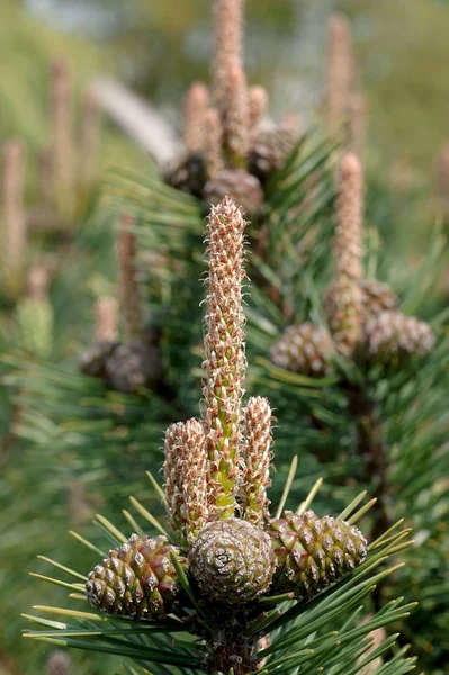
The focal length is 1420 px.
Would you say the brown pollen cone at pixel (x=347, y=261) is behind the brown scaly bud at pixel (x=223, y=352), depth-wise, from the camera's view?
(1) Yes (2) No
(1) Yes
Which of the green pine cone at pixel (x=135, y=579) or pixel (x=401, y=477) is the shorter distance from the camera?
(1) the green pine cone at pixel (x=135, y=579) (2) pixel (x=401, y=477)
(1) the green pine cone at pixel (x=135, y=579)
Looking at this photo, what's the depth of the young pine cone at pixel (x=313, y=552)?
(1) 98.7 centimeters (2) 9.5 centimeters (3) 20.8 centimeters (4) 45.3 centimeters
(4) 45.3 centimeters
